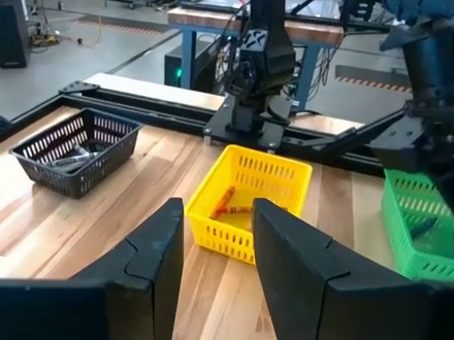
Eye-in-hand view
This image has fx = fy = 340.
### You're trying to reach the yellow tray near (269, 176). Move left or right?
Right

### Determine how far the end effector tips are from the green tray near (412, 201).
16.8 inches

### camera to the yellow tray near (269, 176) distance pls
17.6 inches

